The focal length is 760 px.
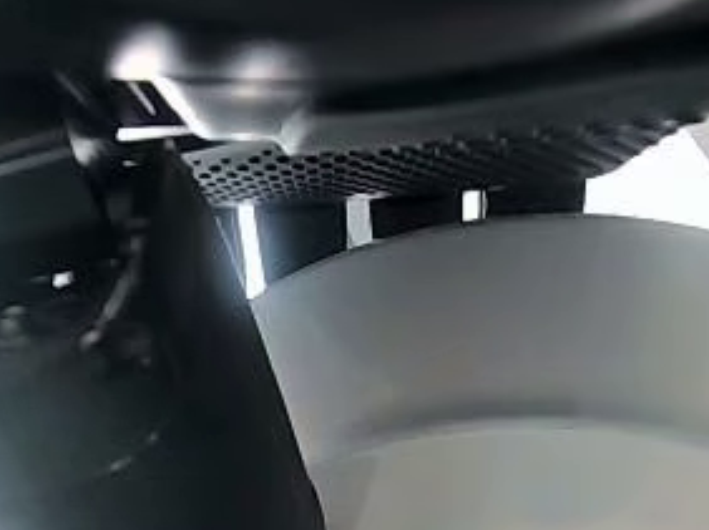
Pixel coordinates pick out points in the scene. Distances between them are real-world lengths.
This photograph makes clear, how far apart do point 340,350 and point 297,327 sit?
0.010 metres

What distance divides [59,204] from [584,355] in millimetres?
86

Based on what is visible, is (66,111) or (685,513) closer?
(66,111)

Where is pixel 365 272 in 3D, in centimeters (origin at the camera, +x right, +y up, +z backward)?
(0.2, -0.2, -13.7)

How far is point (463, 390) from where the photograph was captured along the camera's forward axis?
0.119 meters

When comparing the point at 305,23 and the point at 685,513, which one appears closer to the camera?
the point at 305,23

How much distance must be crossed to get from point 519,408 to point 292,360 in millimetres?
40

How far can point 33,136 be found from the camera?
5.7 centimetres

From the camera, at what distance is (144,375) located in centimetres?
5.8

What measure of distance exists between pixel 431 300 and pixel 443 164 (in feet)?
0.074

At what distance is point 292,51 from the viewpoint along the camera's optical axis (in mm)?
52

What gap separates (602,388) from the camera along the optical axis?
114mm

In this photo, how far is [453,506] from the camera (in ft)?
0.419

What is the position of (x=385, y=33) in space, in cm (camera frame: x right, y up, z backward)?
(0.2, 1.4, -5.1)

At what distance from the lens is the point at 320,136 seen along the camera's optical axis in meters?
0.060

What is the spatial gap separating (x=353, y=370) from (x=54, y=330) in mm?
75

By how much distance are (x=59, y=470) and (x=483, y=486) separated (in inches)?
3.24

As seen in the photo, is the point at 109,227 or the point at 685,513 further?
the point at 685,513

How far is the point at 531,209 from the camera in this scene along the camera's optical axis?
0.135m

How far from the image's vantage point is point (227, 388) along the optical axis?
6.6 centimetres

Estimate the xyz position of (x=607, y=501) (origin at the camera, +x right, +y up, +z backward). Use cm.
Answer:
(4.1, -3.8, -11.9)
